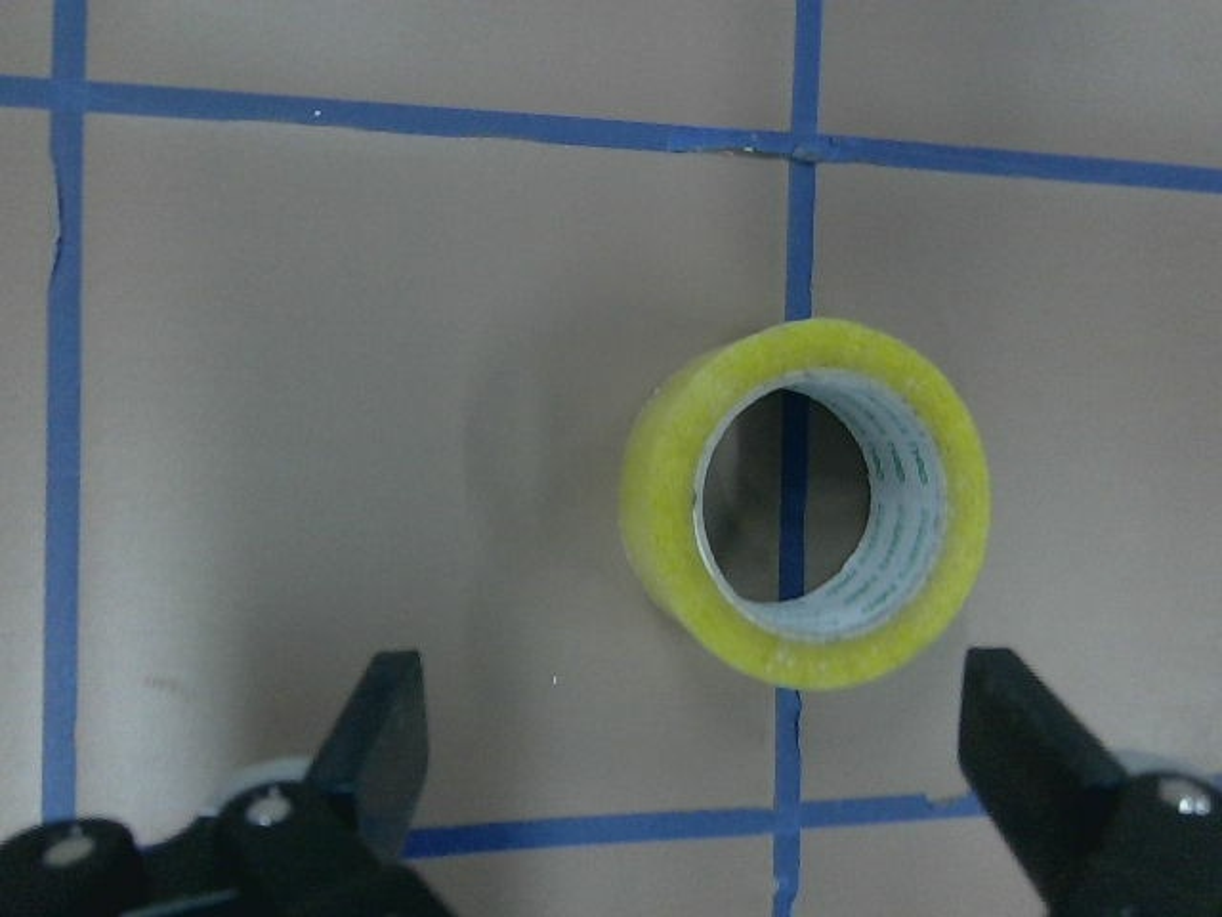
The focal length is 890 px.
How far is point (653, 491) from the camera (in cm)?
26.1
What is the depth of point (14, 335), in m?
0.275
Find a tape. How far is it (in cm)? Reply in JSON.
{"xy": [863, 621], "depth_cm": 27.4}
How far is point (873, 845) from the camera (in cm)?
32.6
